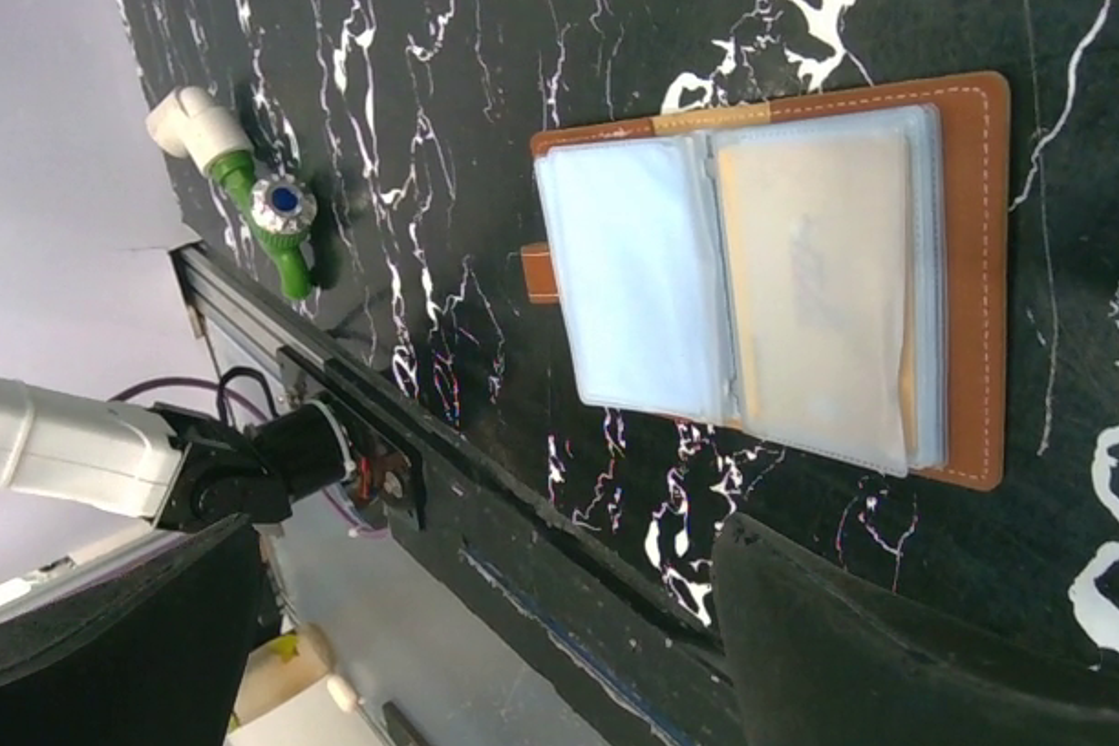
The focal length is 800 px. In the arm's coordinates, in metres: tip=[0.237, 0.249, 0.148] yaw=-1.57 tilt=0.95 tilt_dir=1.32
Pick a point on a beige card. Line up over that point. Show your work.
Beige card: at (816, 253)
Spot straight below the gripper: (858, 323)
Error right in the picture ≈ -0.016 m
Error up in the picture ≈ 0.013 m
Picture right, in the arm's axes = (cos(yaw), sin(yaw)) = (cos(-1.57), sin(-1.57)) = (0.001, -1.000)
Picture up, in the arm's axes = (-sin(yaw), cos(yaw)) = (1.000, 0.001)
Move = error right · picture right + error up · picture up = -0.016 · (0.001, -1.000) + 0.013 · (1.000, 0.001) = (0.013, 0.016) m
New position = tip + move = (0.237, 0.249) + (0.013, 0.016) = (0.250, 0.265) m
Distance to move = √(0.013² + 0.016²) = 0.021 m
Lined up before the move (within 0.02 m)? 0.021 ≥ 0.02, so no
